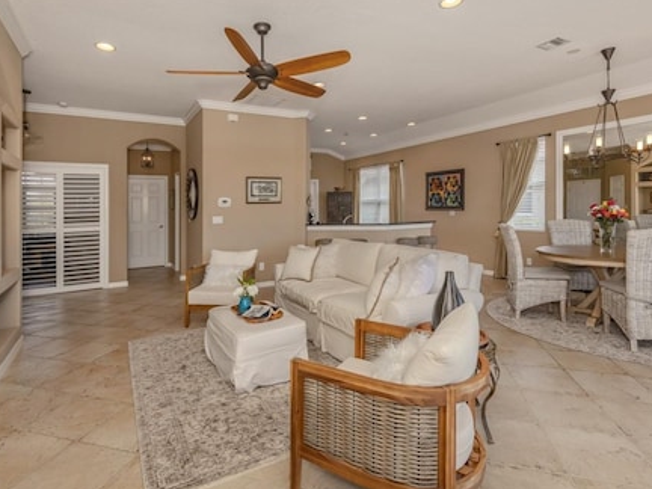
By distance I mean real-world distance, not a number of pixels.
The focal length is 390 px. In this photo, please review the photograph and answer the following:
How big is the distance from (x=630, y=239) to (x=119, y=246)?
6756 mm

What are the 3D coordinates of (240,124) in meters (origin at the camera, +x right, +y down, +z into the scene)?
(-1.28, -1.85, 6.03)

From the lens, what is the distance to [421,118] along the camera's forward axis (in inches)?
274

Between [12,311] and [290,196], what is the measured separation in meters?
3.81

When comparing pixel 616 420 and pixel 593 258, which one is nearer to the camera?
pixel 616 420

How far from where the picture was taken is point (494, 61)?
420 cm

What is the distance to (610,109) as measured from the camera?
16.6ft

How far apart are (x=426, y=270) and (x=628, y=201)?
7.80 metres

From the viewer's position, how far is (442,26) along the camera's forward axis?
340 centimetres

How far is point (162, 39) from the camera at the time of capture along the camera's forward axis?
3768mm

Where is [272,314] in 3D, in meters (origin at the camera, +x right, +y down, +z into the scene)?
(-0.39, 0.52, 2.97)

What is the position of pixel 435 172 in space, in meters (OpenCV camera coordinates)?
(2.25, -1.47, 7.86)

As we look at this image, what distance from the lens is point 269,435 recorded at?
220cm

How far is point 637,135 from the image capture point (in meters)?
6.13

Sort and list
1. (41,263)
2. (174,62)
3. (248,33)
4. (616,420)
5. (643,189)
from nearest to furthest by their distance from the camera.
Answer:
(616,420) → (248,33) → (174,62) → (41,263) → (643,189)

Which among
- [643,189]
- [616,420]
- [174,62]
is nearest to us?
[616,420]

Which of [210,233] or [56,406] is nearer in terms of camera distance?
[56,406]

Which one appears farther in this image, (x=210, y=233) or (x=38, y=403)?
(x=210, y=233)

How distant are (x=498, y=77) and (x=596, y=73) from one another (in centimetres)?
111

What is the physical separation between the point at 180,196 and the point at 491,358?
22.2 feet

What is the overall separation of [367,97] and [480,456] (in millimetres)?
5095

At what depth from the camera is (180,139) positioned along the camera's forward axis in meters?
6.88

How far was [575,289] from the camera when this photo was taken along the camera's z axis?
4.90 m
